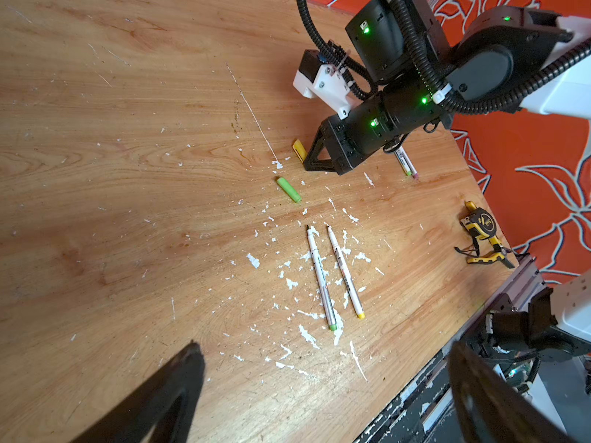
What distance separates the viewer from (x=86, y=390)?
23.5 centimetres

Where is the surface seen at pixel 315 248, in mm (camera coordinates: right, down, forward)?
(30, 34, 351)

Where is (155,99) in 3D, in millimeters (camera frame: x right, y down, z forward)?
(-176, -146, 336)

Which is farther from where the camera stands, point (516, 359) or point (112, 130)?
point (516, 359)

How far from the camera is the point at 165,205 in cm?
30.2

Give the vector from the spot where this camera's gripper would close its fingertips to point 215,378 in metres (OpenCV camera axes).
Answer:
(-0.089, 0.101, 0.174)

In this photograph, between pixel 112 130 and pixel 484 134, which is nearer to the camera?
pixel 112 130

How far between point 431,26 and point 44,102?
394 mm

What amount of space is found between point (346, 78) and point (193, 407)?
321 millimetres

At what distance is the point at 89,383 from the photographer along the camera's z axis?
0.237 m

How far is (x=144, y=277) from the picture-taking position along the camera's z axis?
274 millimetres

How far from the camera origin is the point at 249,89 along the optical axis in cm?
40.2

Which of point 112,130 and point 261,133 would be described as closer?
point 112,130

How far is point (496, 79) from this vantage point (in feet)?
0.595

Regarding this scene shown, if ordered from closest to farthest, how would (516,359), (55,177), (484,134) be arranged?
(55,177) < (516,359) < (484,134)

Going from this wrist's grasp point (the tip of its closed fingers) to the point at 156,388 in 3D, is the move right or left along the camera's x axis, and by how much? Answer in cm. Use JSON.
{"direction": "left", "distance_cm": 4.8}

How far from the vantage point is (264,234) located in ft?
1.107

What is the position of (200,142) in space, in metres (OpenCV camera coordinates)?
(-0.123, -0.099, 0.342)

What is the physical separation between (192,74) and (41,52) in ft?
0.492

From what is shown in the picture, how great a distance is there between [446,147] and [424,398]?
1.730 ft

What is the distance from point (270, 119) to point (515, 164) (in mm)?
654

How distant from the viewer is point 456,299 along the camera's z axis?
0.441 m

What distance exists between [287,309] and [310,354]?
0.058m

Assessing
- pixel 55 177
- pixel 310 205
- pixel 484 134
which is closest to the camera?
pixel 55 177

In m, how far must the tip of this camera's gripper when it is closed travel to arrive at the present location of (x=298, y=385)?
0.239

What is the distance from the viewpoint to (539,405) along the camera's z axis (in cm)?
43.9

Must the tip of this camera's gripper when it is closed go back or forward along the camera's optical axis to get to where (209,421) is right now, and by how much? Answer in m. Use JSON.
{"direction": "forward", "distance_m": 0.162}
